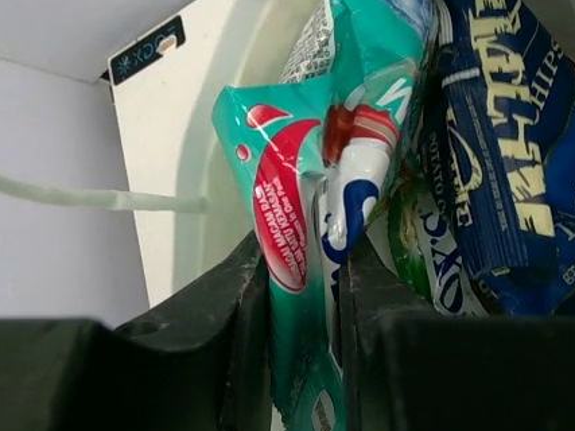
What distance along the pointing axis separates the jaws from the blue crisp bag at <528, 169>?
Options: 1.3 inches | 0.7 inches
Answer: 1.3 inches
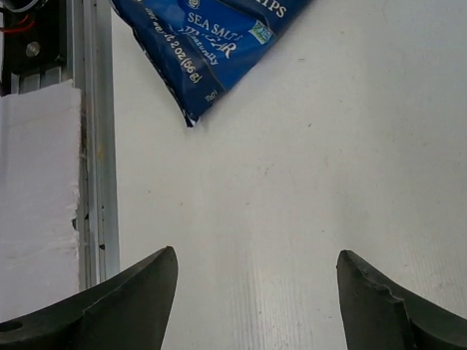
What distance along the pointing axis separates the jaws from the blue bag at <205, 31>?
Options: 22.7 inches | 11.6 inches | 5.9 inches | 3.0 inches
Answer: 11.6 inches
